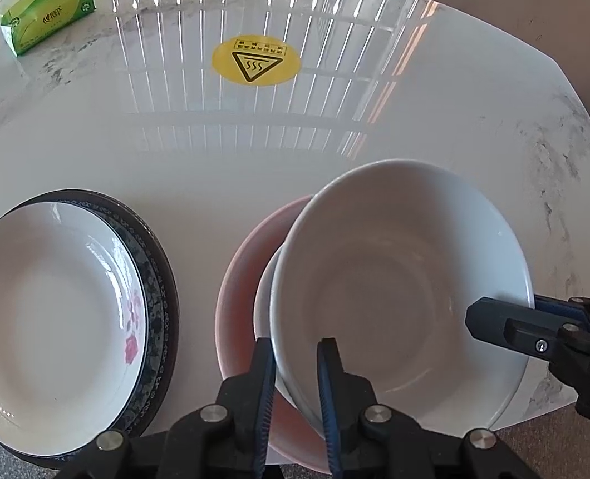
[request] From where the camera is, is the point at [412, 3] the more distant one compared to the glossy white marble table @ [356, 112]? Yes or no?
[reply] yes
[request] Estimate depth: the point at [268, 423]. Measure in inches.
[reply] 3.3 inches
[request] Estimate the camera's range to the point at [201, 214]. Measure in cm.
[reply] 25.5 centimetres
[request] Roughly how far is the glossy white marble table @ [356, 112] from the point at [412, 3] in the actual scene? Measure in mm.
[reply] 372 millimetres
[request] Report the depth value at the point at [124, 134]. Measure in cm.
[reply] 27.3 centimetres
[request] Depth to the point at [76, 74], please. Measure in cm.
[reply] 29.6 centimetres
